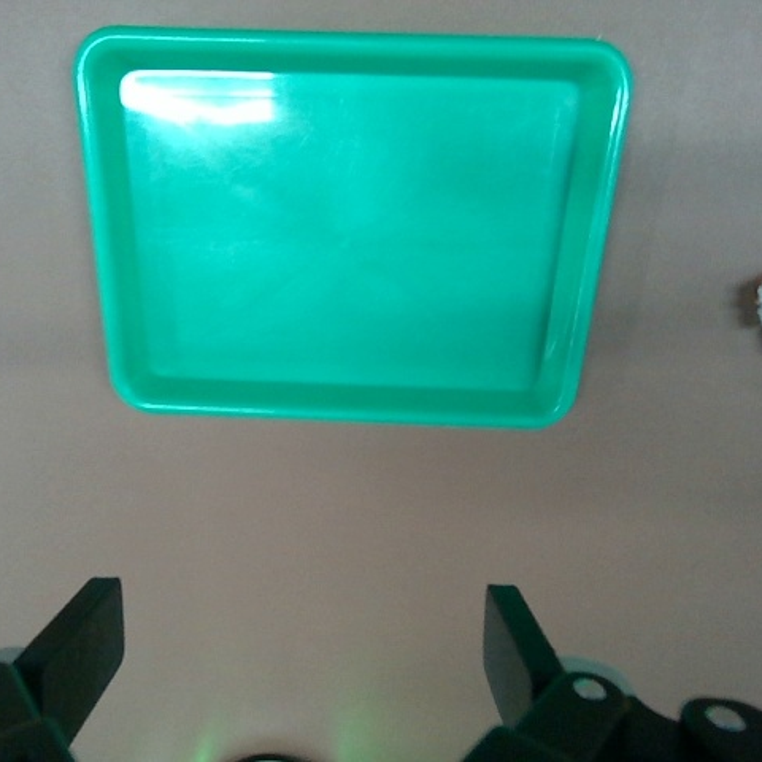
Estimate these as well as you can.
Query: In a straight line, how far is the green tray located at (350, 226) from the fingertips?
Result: 312mm
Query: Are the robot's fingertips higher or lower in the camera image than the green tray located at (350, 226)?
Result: lower
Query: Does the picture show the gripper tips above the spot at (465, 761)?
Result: yes
